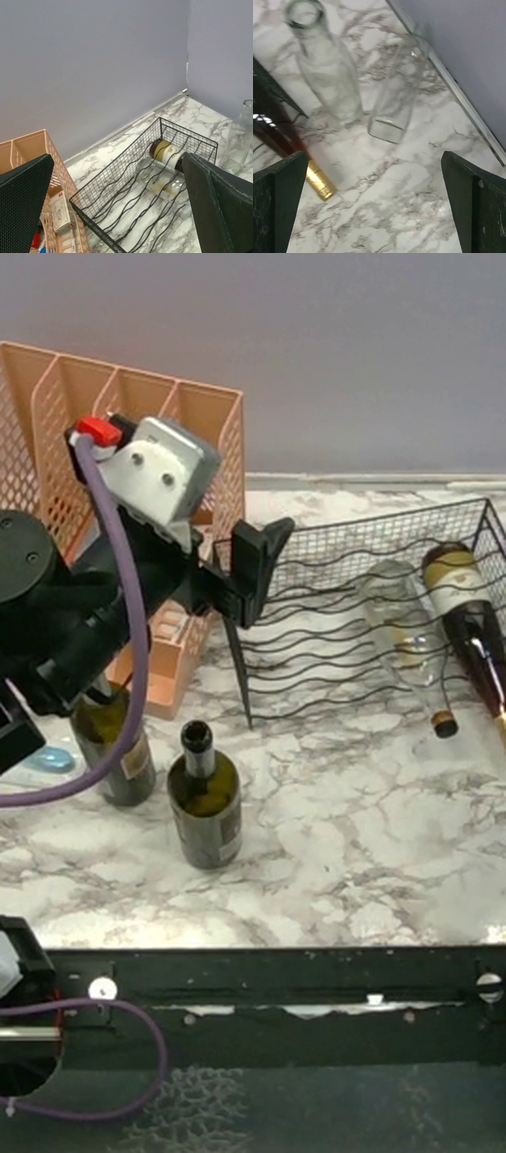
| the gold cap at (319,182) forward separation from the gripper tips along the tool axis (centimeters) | 7 |
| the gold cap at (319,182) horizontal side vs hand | left |
